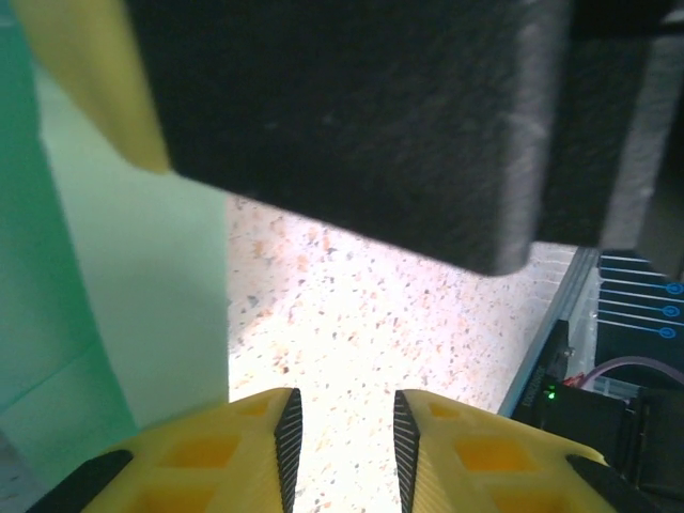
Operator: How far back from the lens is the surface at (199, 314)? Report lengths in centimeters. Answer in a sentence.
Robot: The surface at (199, 314) is at a depth of 9.5 cm.
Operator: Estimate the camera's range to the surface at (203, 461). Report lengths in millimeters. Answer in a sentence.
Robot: The z-distance from the camera to the surface at (203, 461) is 69 mm.
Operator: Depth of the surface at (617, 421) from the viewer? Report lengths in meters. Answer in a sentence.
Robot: Measured from the camera, the surface at (617, 421) is 0.307 m away.
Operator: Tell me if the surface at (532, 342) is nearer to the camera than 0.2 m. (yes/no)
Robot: No.
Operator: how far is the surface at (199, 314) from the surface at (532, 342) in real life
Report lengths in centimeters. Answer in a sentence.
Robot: As the crow flies, the surface at (532, 342) to the surface at (199, 314) is 32.2 cm.
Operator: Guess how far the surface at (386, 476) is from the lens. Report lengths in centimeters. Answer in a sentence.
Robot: Relative to the camera, the surface at (386, 476) sits at a depth of 17.7 cm.
